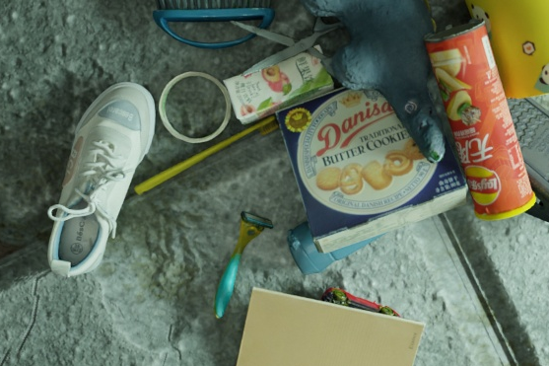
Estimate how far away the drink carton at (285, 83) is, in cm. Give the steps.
Edge pixels: (231, 104), (328, 72)
Real size across the line of sight ~ 12.2 cm
Size in pixels = sqrt((328 - 231)**2 + (104 - 72)**2) = 102 px
Focal length ~ 900 px
Depth = focal length * real size / size in pixels = 900 * 12.2 / 102 = 107.6 cm
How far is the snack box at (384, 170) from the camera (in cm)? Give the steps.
Edge pixels: (304, 209), (456, 154)
Real size across the line of sight ~ 18.6 cm
Size in pixels = sqrt((456 - 304)**2 + (209 - 154)**2) = 162 px
Depth = focal length * real size / size in pixels = 900 * 18.6 / 162 = 103.3 cm
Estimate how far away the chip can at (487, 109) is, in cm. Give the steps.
Edge pixels: (453, 28), (509, 218)
Real size across the line of sight ~ 21.7 cm
Size in pixels = sqrt((509 - 453)**2 + (218 - 28)**2) = 198 px
Depth = focal length * real size / size in pixels = 900 * 21.7 / 198 = 98.6 cm
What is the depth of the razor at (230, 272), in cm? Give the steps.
Edge pixels: (269, 219), (215, 315)
Real size across the line of sight ~ 13.4 cm
Size in pixels = sqrt((269 - 215)**2 + (315 - 219)**2) = 110 px
Depth = focal length * real size / size in pixels = 900 * 13.4 / 110 = 109.6 cm
